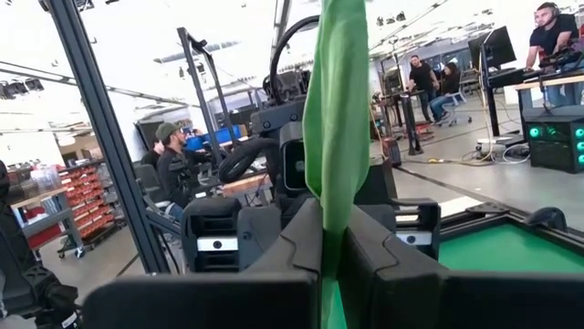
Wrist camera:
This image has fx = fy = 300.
Now find how far the spot at (346, 30) is from the spot at (63, 204). Use feet. Round it. Don't use digits.
Answer: Sixteen feet.
Is the separation between the spot at (66, 100) and the camera under 7 feet?
Answer: No.
What's the z-distance of the spot at (63, 204) from the camera, in feet? Round it. Don't use digits.
Answer: Thirteen feet.
For my depth test, please say which of the spot at (68, 143) and the spot at (346, 30) is the farther object.
Answer: The spot at (68, 143).
Depth reading at the spot at (83, 228), in feet? Round it. Don't use digits.
Answer: Fourteen feet.
Is the spot at (505, 52) or is the spot at (374, 215) the farther one from the camera?
Answer: The spot at (505, 52).
What's the as-the-crow-flies distance from the spot at (83, 228) to the spot at (374, 215), in feet? Round it. Don't use digits.
Answer: Seventeen feet.
If you stretched a string from the spot at (66, 100) straight to the spot at (68, 143), how long would it be, in feet? Round it. Don't use digits.
Answer: Two feet.
